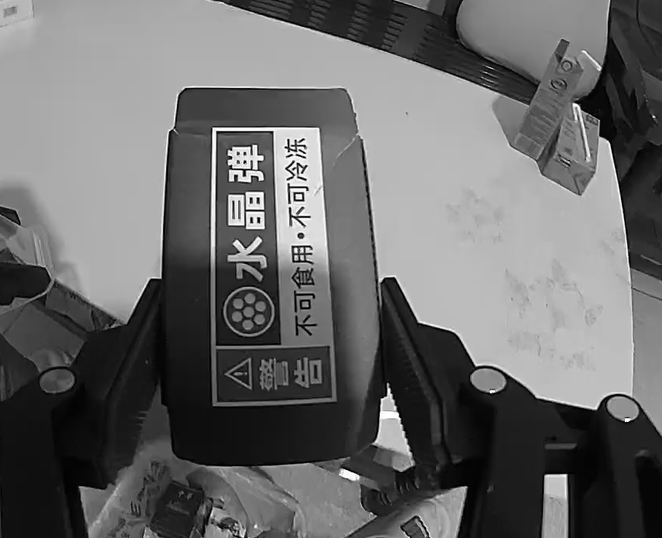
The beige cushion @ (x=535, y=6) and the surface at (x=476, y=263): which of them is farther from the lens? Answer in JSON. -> {"value": "beige cushion @ (x=535, y=6)"}
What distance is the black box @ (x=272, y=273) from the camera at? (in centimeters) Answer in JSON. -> {"value_cm": 10.2}
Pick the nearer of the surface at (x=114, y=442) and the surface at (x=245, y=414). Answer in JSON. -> {"value": "surface at (x=114, y=442)"}
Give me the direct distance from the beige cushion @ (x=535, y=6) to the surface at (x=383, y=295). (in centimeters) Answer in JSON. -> {"value_cm": 118.5}
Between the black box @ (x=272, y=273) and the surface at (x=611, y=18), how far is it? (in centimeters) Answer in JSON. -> {"value_cm": 126.0}
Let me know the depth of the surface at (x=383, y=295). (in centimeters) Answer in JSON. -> {"value_cm": 11.0}
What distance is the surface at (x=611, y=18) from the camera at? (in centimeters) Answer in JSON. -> {"value_cm": 93.0}
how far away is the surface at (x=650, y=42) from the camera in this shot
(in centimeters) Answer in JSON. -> {"value_cm": 87.5}
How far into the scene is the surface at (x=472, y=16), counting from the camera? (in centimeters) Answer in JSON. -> {"value_cm": 104.4}
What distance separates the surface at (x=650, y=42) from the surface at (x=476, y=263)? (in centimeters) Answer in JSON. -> {"value_cm": 96.6}
